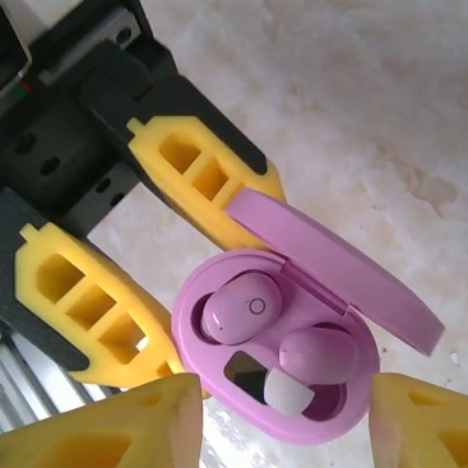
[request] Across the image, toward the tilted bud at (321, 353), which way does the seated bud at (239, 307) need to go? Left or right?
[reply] right
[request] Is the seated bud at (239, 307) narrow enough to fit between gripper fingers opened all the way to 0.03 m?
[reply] yep
